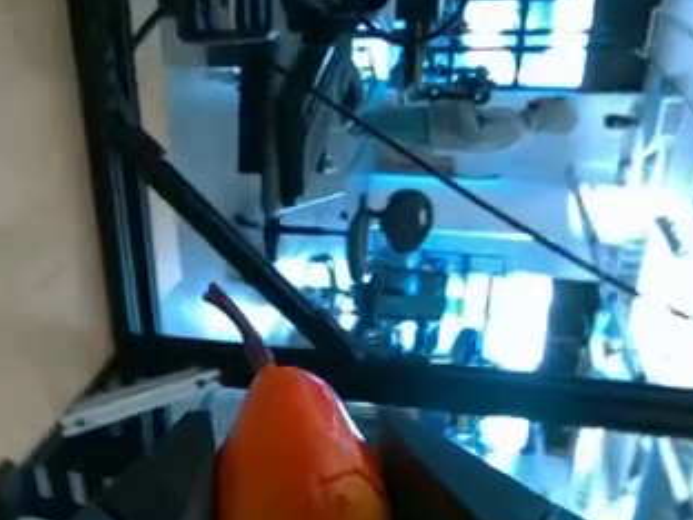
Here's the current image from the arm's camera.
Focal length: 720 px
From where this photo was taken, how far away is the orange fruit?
8.9 centimetres
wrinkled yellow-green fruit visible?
no
